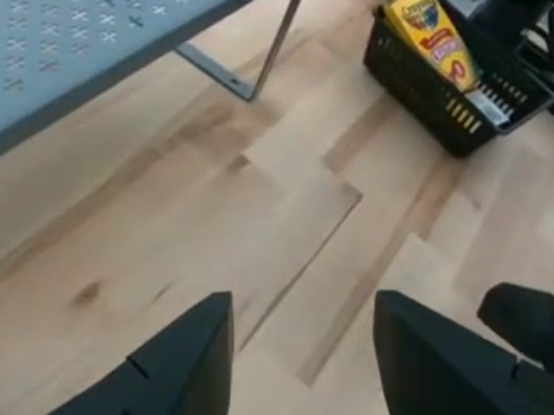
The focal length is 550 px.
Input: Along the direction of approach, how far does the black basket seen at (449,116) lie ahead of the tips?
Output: 14.2 in
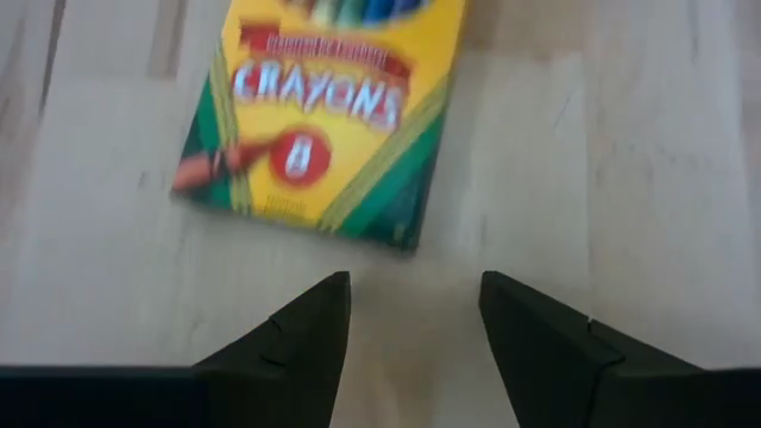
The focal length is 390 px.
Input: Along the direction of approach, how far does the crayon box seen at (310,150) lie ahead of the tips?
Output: 0.4 in
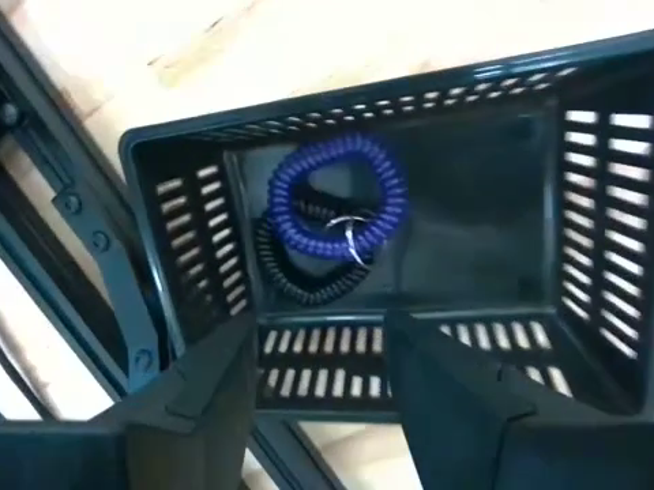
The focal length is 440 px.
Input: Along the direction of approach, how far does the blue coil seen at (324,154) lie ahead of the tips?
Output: 3.0 in
